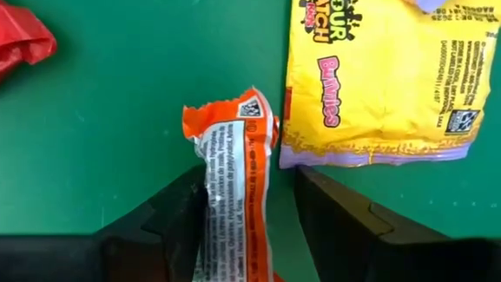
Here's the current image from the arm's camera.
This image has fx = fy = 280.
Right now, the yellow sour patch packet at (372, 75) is 6cm from the gripper tips.
